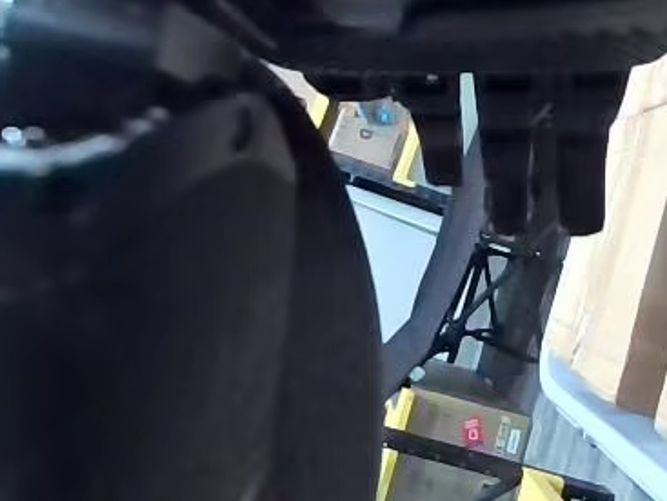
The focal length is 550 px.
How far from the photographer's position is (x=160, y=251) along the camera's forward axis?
5.4 cm

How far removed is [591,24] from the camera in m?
0.058

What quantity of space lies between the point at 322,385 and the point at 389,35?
0.146ft

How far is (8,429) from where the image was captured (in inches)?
2.04

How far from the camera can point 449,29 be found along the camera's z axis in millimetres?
59

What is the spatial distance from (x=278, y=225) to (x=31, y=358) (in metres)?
0.026

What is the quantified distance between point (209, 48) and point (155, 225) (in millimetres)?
20

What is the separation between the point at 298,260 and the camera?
6.8 centimetres

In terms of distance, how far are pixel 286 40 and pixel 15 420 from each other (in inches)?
1.73

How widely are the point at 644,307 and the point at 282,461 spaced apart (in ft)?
1.291

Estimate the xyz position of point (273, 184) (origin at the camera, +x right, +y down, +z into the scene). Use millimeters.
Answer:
(-7, -7, 63)

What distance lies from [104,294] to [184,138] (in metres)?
0.015

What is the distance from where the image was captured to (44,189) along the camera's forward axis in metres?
0.050

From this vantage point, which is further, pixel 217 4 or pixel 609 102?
pixel 609 102

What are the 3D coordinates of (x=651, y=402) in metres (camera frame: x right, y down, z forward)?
(0.231, 0.112, 0.381)

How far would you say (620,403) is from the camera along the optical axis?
393 millimetres

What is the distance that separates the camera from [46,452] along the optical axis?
0.052 meters

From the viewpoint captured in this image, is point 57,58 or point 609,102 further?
point 609,102

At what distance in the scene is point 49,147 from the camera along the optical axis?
51 millimetres

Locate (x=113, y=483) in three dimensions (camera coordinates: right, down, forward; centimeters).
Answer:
(-1.9, 2.1, 5.5)
